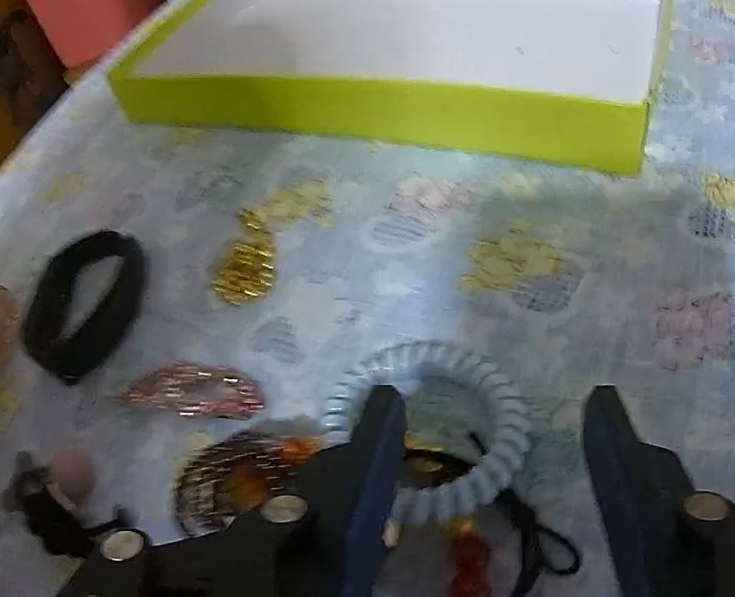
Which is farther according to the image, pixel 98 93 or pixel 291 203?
pixel 98 93

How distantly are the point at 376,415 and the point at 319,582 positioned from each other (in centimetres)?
4.0

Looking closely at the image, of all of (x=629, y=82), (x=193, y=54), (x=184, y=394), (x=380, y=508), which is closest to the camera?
(x=380, y=508)

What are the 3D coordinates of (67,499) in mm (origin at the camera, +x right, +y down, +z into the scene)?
(-102, 65, 156)

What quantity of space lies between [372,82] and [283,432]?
0.404ft

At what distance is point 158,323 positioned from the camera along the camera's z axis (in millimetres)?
197

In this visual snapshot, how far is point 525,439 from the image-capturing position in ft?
0.419

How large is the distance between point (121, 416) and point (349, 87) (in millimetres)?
145

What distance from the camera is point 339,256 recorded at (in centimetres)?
19.0

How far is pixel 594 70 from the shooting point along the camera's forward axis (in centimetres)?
21.1

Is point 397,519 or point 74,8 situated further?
point 74,8

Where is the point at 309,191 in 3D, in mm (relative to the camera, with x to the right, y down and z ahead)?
(-23, -41, 214)

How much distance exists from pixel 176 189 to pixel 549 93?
0.166m

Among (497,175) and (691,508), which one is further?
(497,175)

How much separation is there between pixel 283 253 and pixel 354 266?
3.0 cm

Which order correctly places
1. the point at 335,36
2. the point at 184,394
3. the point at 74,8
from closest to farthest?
the point at 184,394 < the point at 335,36 < the point at 74,8

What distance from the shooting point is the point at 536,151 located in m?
0.186

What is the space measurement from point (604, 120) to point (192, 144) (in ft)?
0.625

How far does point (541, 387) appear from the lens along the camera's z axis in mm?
144

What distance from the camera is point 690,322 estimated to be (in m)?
0.140

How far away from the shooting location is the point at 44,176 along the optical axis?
293 millimetres

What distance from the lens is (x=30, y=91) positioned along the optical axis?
0.779 m

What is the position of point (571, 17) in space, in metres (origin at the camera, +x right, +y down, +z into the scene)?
(0.098, -0.142, 0.241)
